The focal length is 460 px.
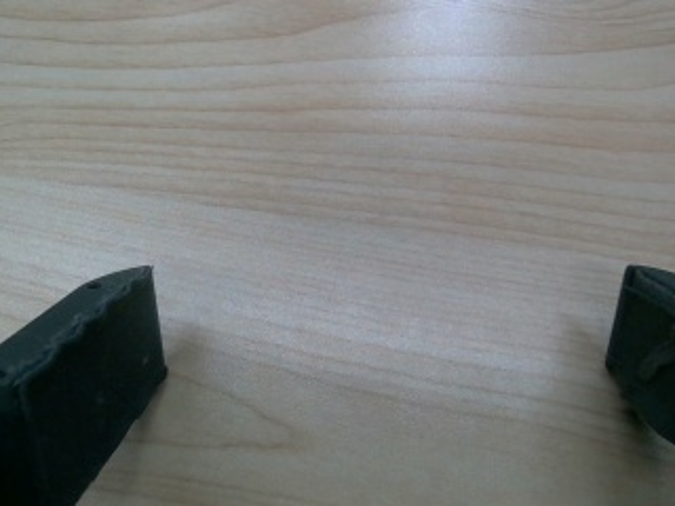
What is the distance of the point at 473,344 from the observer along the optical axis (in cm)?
12.1

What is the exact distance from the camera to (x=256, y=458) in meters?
0.11

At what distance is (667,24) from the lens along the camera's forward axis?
0.533 ft

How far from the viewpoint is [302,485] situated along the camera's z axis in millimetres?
111

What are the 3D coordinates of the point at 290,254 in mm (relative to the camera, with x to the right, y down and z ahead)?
(-14, 0, 134)

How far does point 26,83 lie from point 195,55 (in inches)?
2.40

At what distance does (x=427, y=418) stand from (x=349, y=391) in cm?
2.1

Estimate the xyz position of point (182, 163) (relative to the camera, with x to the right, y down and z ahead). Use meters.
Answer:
(-0.050, -0.029, 0.148)

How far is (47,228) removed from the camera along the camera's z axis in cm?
14.0

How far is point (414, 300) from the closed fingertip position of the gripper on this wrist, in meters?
0.02

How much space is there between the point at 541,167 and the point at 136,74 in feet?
0.47

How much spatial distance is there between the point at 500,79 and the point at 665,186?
6.2 centimetres

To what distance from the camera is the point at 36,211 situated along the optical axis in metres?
0.14

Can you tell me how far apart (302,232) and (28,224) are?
8.5 cm

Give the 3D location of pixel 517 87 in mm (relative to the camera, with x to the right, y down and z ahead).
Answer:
(61, -56, 154)

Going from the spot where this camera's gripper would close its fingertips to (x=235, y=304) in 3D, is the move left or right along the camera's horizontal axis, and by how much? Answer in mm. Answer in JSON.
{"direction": "left", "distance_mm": 39}

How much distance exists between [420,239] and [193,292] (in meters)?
0.07

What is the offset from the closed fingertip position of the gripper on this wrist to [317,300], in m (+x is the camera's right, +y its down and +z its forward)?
(-0.016, 0.007, 0.016)

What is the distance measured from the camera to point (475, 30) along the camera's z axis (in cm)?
16.6

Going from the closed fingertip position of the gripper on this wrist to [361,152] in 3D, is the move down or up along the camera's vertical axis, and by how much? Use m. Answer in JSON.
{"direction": "up", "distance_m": 0.038}

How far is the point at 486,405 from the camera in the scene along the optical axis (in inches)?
4.52

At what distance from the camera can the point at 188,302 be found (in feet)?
0.43
